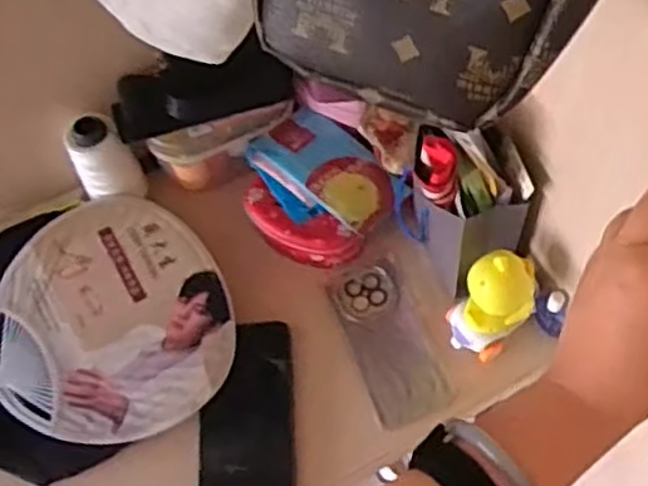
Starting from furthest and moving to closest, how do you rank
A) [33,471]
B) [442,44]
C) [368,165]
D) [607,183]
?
1. [368,165]
2. [33,471]
3. [607,183]
4. [442,44]

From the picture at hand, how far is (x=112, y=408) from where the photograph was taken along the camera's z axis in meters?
0.693

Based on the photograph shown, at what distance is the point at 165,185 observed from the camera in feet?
2.705

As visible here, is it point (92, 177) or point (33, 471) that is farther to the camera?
point (92, 177)

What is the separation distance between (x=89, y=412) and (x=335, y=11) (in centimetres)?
48.3

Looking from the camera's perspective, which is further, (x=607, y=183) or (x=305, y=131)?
(x=305, y=131)

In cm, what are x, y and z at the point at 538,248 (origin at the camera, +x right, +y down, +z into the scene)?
(19.2, 0.5, 69.7)

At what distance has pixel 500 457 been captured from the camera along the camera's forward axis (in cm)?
37.9

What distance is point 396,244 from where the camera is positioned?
0.769 m

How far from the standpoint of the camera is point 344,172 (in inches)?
29.80

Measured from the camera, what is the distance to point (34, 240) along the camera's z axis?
2.520 ft

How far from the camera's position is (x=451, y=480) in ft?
1.214

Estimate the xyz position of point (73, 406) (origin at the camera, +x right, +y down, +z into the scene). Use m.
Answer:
(-0.202, 0.132, 0.696)

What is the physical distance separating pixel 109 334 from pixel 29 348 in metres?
0.066

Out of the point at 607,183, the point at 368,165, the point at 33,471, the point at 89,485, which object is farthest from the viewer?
the point at 89,485

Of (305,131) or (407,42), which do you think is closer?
(407,42)

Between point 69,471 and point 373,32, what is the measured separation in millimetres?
522

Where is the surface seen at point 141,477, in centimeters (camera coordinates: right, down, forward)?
(-20.7, 27.0, 97.6)

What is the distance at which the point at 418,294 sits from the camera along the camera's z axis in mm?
759

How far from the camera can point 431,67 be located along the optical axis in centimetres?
30.7

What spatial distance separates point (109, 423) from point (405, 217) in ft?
1.002

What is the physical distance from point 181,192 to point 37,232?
133 mm

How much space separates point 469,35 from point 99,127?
517 millimetres
